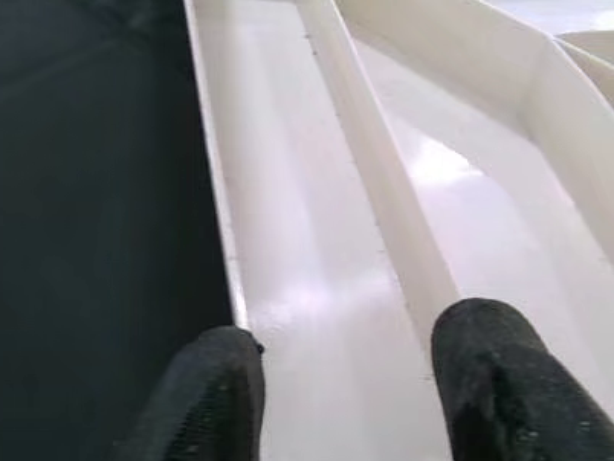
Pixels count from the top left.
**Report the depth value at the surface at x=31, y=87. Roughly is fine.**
25 cm

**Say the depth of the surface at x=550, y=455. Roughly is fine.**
6 cm

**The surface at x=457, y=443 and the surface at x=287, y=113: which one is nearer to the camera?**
the surface at x=457, y=443

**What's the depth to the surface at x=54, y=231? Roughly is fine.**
20 cm

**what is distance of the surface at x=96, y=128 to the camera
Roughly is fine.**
23 cm

